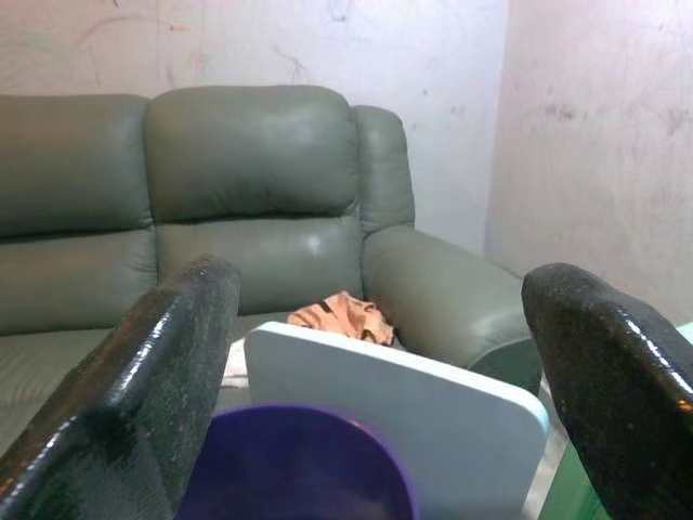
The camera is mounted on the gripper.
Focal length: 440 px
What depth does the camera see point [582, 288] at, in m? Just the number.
0.080
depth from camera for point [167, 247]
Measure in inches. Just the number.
43.4
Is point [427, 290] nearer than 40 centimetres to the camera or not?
No
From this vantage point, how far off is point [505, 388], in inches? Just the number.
17.9
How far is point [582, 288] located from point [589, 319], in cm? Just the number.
0.9
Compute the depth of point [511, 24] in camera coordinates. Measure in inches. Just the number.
53.4
